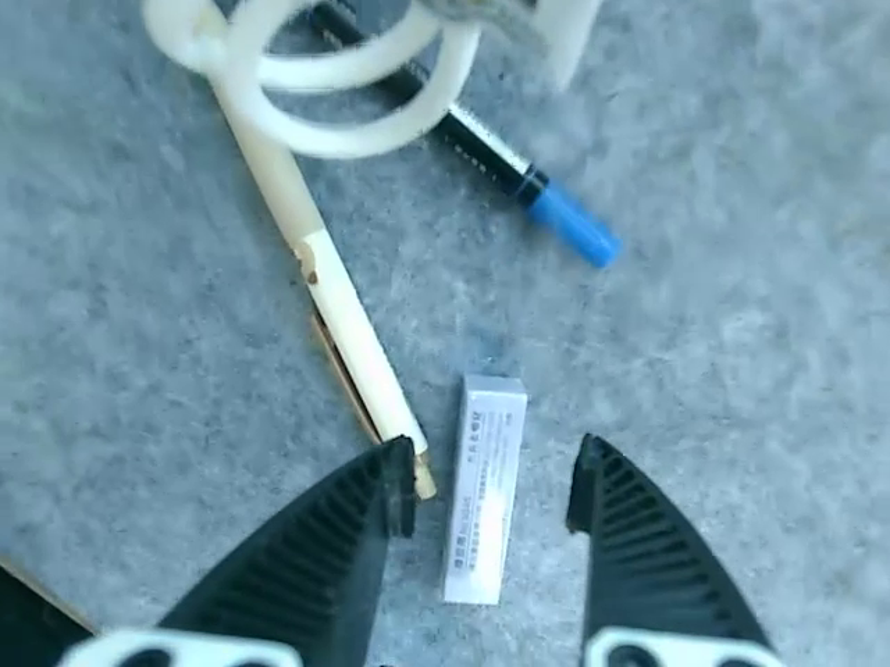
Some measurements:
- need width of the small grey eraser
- about 0.017 m
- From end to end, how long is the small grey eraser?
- about 0.065 m
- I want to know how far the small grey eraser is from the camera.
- about 0.168 m
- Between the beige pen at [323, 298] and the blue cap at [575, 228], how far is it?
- about 0.068 m
